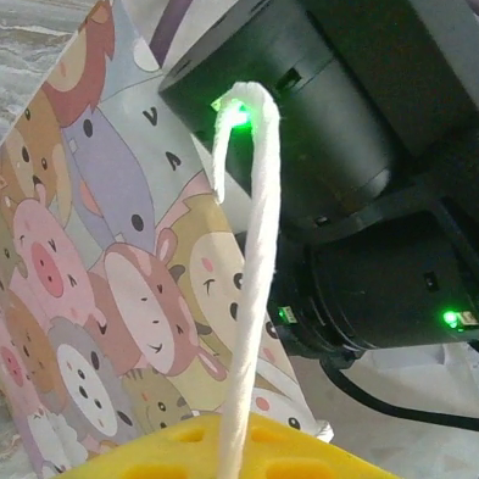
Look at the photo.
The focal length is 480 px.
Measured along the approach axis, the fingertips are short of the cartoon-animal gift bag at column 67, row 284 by 0.108 metres.
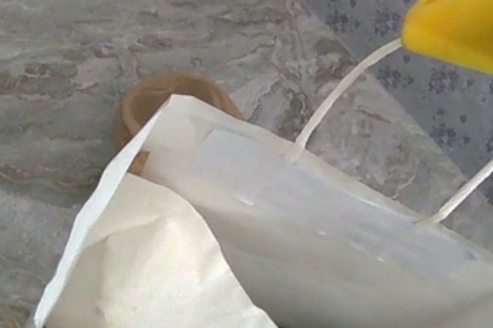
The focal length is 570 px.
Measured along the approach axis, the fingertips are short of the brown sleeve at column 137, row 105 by 0.365 metres.
